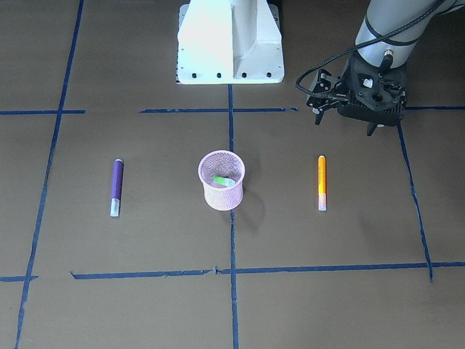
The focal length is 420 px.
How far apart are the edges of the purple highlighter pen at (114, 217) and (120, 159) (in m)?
0.13
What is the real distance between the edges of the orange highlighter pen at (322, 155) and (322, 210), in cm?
13.1
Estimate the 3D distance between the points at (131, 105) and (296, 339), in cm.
65.6
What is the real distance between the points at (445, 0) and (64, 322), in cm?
78.8
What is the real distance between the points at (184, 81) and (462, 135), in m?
0.68
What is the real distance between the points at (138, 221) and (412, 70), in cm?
77.5
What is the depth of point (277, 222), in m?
0.88
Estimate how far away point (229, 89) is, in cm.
101.9
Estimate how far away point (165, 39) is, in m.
1.08
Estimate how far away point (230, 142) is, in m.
0.96
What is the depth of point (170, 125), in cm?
97.3
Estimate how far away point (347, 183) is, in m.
0.93
